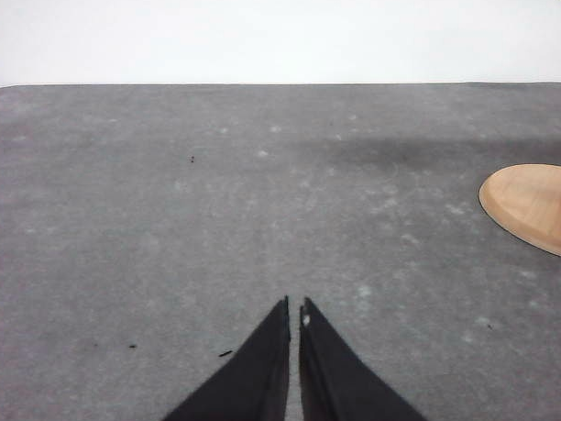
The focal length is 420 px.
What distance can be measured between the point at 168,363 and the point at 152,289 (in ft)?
0.22

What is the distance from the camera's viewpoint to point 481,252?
0.33m

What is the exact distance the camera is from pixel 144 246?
33.5 centimetres

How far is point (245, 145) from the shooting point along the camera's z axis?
19.66 inches

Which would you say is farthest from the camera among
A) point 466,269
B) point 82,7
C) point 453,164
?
point 82,7

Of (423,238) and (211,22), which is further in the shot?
(211,22)

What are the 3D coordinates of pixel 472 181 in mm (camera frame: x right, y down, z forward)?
(199, -30, 427)

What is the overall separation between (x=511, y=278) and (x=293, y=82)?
0.51 m

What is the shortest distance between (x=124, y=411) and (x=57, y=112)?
0.49 m

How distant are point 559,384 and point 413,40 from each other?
59.4 cm

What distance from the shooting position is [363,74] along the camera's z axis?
70.8 cm

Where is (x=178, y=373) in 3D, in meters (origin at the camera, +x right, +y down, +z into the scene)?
(-0.057, 0.092, 0.236)

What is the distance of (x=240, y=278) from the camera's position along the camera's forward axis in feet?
0.99

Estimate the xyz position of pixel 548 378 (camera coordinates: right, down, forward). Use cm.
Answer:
(15.2, 9.6, 23.2)

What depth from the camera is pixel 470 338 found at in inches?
10.08

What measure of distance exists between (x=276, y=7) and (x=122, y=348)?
0.56 m

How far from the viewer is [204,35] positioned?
0.67 metres

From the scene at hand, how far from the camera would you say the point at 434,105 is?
61.9 cm

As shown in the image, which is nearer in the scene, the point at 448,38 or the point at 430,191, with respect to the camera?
the point at 430,191

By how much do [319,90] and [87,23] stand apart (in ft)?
1.21

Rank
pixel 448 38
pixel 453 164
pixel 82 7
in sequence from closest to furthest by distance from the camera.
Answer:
pixel 453 164
pixel 82 7
pixel 448 38

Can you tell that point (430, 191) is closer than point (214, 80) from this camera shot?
Yes

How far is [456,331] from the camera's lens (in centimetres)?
26.1
